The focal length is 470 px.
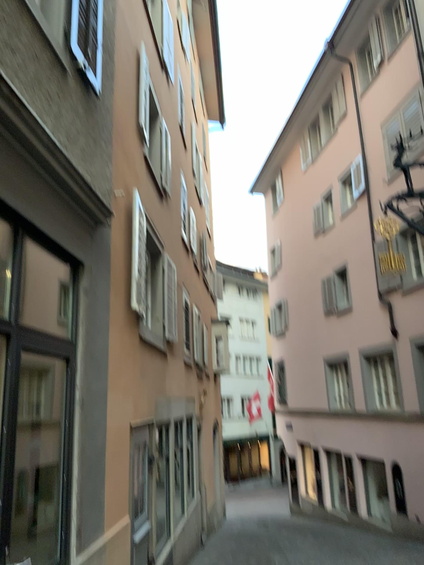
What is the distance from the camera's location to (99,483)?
3.99m

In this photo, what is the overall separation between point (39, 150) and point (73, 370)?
65.0 inches

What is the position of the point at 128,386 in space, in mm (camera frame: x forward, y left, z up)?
(4867, 871, -1082)

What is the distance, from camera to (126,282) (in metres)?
4.94

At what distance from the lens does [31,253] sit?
10.0 ft

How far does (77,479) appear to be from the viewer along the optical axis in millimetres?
3564

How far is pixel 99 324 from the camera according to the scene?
4148mm

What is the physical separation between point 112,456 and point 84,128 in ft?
9.65

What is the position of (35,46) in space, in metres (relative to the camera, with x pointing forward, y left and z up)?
(3.17, 1.19, 1.57)

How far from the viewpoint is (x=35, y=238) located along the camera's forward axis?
3.09 meters

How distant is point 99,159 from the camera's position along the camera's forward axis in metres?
4.45

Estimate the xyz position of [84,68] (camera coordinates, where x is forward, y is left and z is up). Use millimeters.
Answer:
(4098, 1115, 1839)

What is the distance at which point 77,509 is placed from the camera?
3527 mm

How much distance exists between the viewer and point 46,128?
3195 millimetres
